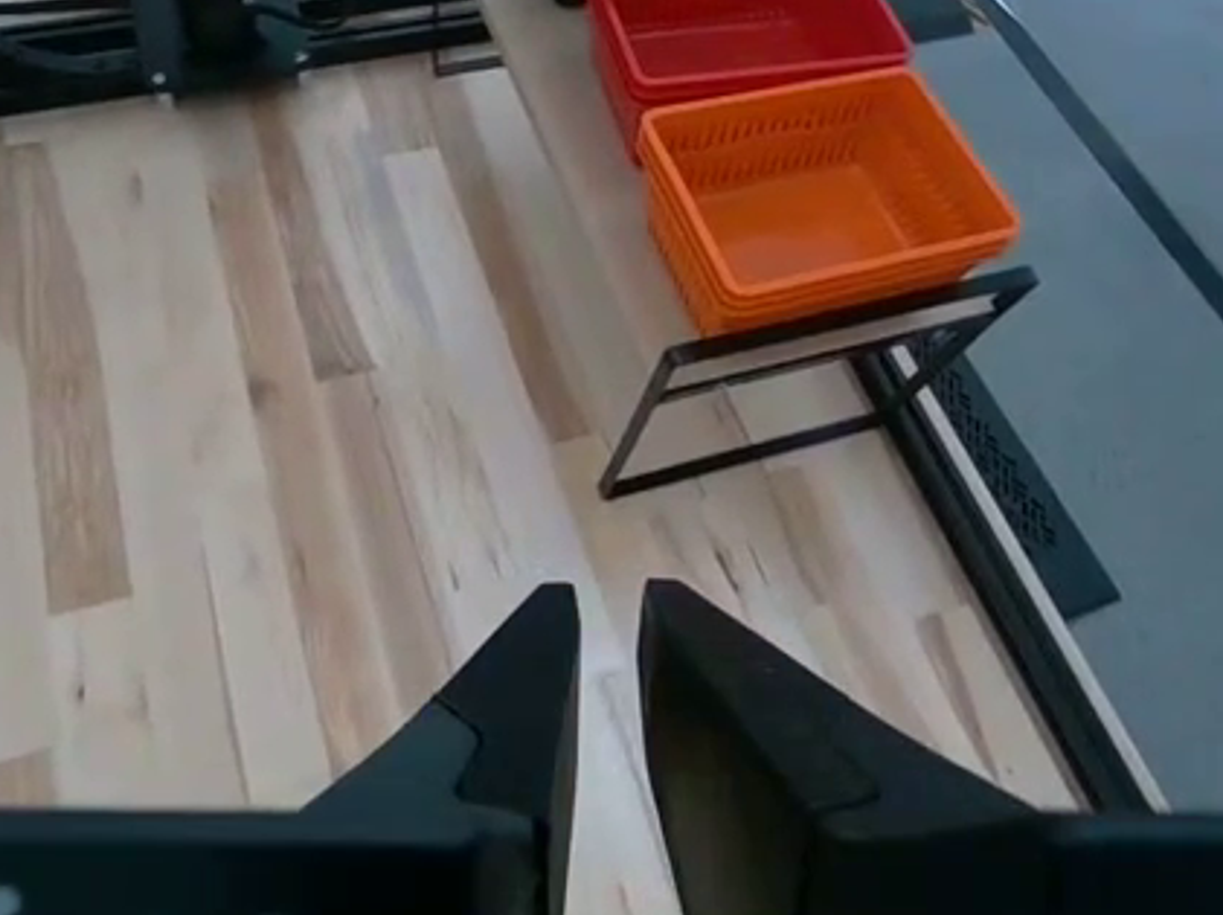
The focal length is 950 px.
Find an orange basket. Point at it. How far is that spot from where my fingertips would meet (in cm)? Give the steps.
Where the fingertips would meet: pixel (610, 623), depth ≈ 10.9 cm
Orange basket: pixel (829, 198), depth ≈ 50.5 cm
Ahead = object depth − fingertip depth = 50.5 − 10.9 = 39.6 cm
Right of the fingertips ≈ 15.5 cm
Down from the fingertips ≈ -15.9 cm
Total distance = √(ahead² + right² + down²) = √(39.6² + 15.5² + (-15.9)²) = 45.4 cm
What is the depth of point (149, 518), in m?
0.564
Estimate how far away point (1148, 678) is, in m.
1.466
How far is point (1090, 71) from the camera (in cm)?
218.6
